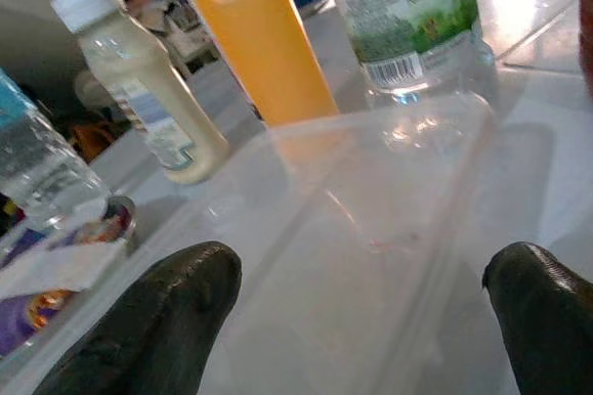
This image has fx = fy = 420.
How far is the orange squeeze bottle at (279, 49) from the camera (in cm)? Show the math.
True size ≈ 4.6 cm
Opposite edges: (232, 72), (307, 37)
Apparent size = √((307 − 232)² + (72 − 37)²) = 83 px
Distance from the camera = focal length × true size / apparent size = 420 × 4.6 / 83 = 23.3 cm
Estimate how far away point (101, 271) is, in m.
0.216
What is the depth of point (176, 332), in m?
0.072
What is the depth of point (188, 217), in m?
0.268
